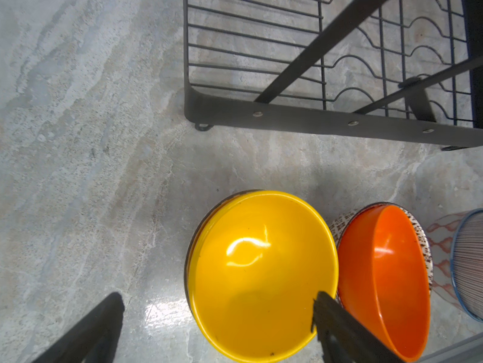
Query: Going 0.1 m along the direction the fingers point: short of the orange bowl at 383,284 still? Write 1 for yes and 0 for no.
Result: 0
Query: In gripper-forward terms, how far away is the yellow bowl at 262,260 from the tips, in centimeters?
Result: 7.2 cm.
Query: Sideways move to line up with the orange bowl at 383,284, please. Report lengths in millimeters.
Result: Right by 173 mm.
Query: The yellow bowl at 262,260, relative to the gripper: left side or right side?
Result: Right.
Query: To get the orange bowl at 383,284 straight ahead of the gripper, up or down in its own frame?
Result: Down.
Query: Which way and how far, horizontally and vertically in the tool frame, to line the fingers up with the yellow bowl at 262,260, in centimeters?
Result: Right by 4.1 cm, down by 4.8 cm.
